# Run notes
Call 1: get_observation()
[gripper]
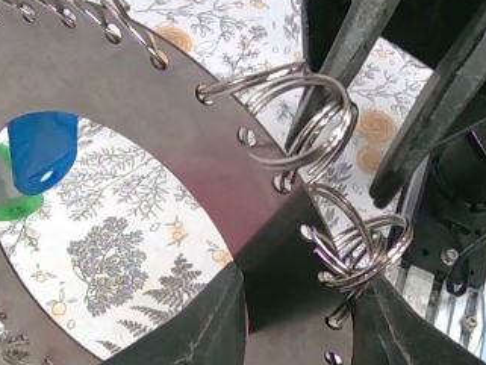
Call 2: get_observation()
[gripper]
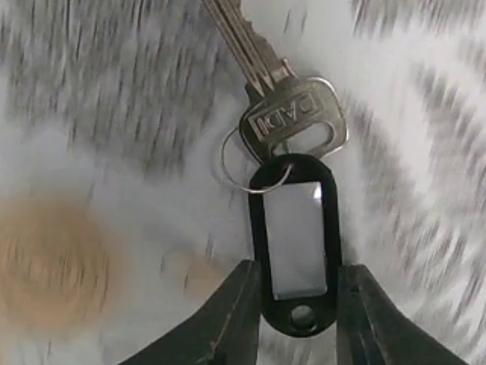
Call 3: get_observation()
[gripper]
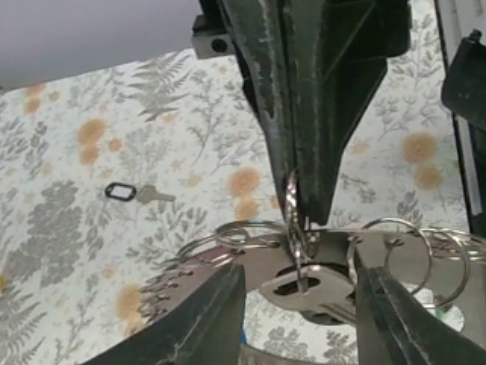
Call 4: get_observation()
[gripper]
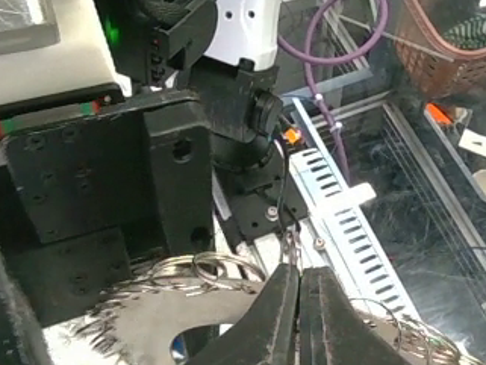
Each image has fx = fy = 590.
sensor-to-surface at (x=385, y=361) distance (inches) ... 3.2
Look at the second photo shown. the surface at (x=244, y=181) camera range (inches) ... 5.8
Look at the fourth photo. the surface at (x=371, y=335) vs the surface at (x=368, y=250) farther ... surface at (x=368, y=250)
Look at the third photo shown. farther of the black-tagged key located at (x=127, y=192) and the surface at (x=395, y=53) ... black-tagged key located at (x=127, y=192)
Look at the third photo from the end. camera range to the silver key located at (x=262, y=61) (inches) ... 5.6
